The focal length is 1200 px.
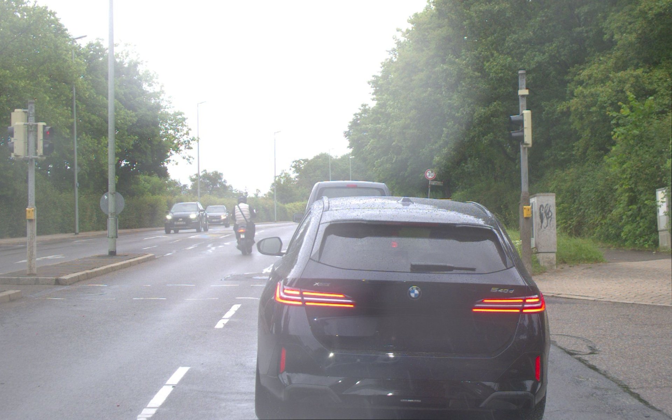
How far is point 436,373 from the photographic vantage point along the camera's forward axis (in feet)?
21.9

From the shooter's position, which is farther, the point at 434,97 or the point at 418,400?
the point at 434,97

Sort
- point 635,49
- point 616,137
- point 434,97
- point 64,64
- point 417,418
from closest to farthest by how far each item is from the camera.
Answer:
point 417,418
point 635,49
point 616,137
point 434,97
point 64,64

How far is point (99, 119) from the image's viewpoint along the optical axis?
66.1 meters

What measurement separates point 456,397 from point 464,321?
17.3 inches

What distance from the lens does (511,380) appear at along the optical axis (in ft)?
22.2

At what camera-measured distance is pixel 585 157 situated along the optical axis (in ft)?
126

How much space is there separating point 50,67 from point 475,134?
24659 mm

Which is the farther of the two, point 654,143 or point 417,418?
point 654,143

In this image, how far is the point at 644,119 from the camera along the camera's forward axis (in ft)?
98.2

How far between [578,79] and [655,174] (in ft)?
40.8

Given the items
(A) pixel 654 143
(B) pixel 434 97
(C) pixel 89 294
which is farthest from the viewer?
(B) pixel 434 97

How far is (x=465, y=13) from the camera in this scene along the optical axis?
4483 cm

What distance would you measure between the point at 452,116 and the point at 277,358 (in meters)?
38.0

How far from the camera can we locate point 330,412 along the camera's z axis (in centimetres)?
670

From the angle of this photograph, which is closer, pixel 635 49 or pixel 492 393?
pixel 492 393

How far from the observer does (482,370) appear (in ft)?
22.1

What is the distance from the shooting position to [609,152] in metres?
35.3

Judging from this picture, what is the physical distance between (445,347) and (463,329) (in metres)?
0.15

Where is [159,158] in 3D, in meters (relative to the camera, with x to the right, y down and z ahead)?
(-11.48, -3.12, 78.95)

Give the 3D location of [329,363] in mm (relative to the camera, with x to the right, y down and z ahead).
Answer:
(-27, 879, 6744)

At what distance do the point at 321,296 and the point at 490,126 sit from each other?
108ft

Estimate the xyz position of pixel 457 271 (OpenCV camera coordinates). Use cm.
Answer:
(70, 37, 682)
